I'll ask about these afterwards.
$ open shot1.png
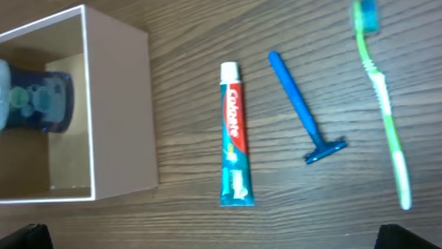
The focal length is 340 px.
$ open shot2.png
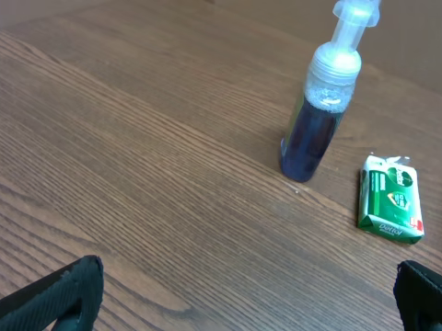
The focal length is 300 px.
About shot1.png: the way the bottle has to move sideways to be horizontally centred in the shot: right.
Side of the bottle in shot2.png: right.
